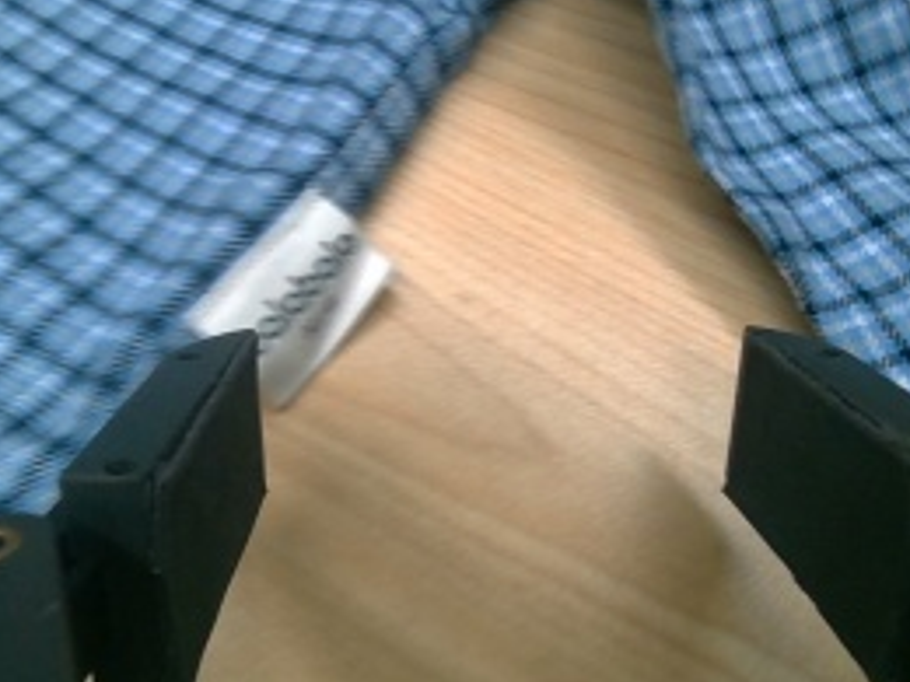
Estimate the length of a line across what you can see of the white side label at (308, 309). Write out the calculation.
Real size ≈ 2.4 cm
Edges: (246, 252), (344, 342)
Size in the image = √((344 - 246)² + (342 - 252)²) = 133 px
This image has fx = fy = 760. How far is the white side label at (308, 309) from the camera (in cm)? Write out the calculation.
Depth = focal length × real size / size in the image = 760 × 2.4 / 133 = 13.7 cm
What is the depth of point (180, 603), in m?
0.067
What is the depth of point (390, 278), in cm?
14.2
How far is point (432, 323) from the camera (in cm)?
13.7
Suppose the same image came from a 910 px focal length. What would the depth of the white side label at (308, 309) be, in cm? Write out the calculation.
Depth = focal length × real size / size in the image = 910 × 2.4 / 133 = 16.4 cm
